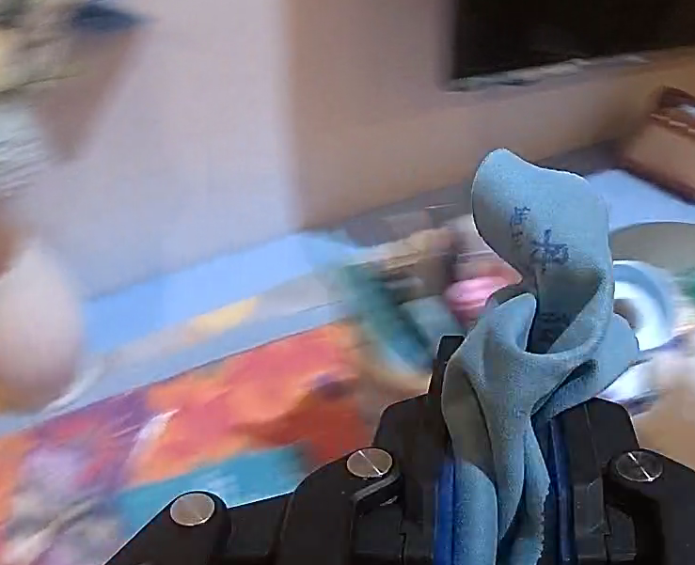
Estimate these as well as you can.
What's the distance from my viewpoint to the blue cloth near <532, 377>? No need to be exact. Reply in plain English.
The depth is 9cm.

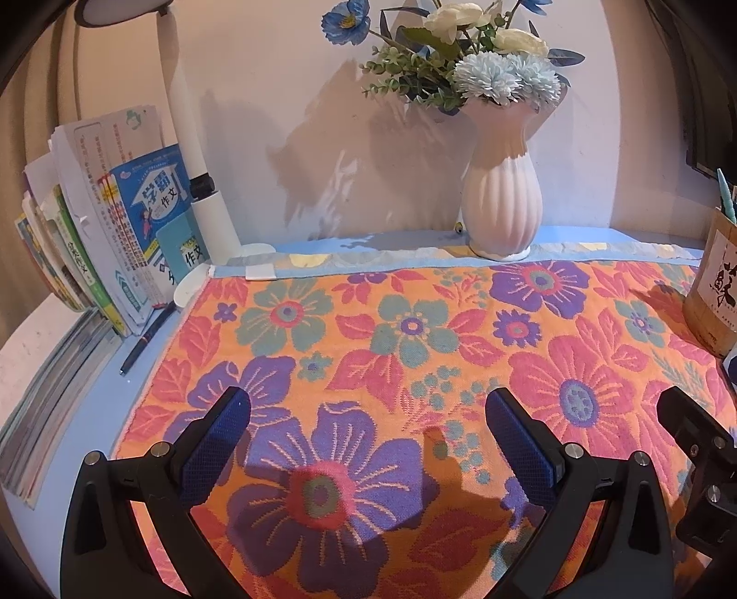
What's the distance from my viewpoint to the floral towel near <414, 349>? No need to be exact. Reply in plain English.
The depth is 20cm.

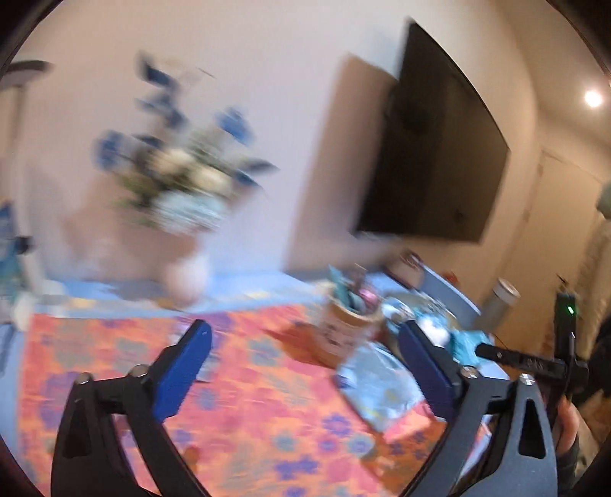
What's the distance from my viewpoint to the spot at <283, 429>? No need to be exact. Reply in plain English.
The depth is 25cm.

